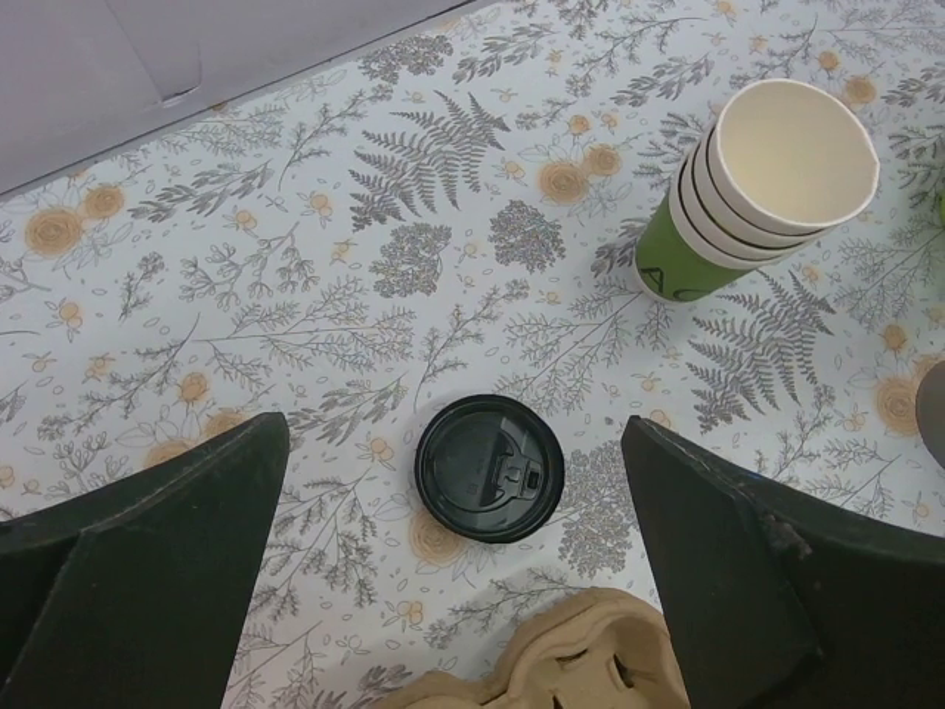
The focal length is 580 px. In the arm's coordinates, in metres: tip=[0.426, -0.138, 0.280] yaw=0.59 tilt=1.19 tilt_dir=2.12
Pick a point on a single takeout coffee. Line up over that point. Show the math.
Single takeout coffee: pixel (488, 468)
Spot straight below the gripper: (425, 499)
Offset right in the image ~ 0.041 m
Offset up in the image ~ 0.021 m
Image right, in the arm's axes = (cos(yaw), sin(yaw)) = (cos(0.59), sin(0.59)) = (0.831, 0.556)
Image up, in the arm's axes = (-sin(yaw), cos(yaw)) = (-0.556, 0.831)
Move = offset right * image right + offset up * image up = 0.041 * (0.831, 0.556) + 0.021 * (-0.556, 0.831) = (0.022, 0.040) m
New position = tip + move = (0.426, -0.138) + (0.022, 0.040) = (0.448, -0.098) m
Length of the move = sqrt(0.022**2 + 0.040**2) = 0.046 m
Already lined up (within 0.02 m)? 0.046 >= 0.02, so no
